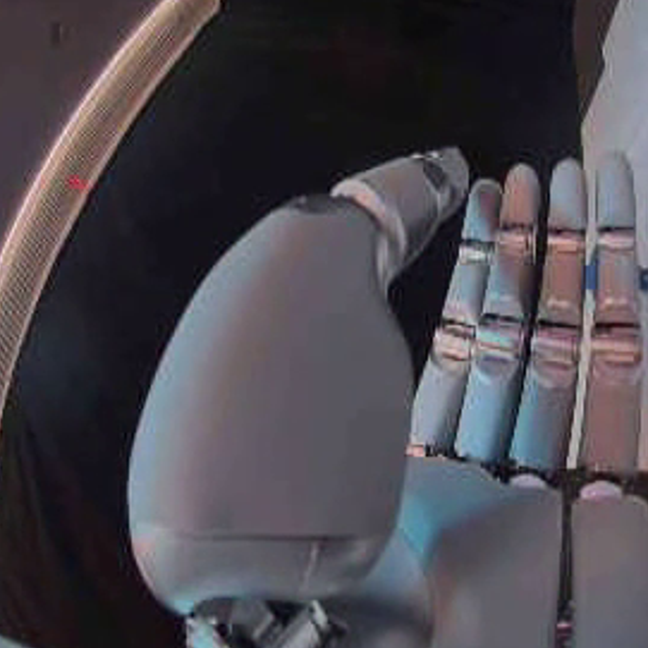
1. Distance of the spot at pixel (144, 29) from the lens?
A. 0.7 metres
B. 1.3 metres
B. 1.3 metres
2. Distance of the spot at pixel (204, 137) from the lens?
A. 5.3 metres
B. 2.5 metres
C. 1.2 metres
C. 1.2 metres
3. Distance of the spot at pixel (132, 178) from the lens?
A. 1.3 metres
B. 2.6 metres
A. 1.3 metres
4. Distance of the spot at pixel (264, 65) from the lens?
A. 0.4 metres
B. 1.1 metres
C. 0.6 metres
B. 1.1 metres
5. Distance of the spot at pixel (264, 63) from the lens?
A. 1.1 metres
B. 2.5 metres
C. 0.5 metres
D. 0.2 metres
A. 1.1 metres
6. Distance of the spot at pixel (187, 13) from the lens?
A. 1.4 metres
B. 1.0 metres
A. 1.4 metres
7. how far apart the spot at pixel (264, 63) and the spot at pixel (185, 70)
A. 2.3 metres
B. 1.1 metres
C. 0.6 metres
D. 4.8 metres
C. 0.6 metres
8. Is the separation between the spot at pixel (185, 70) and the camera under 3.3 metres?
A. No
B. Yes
B. Yes
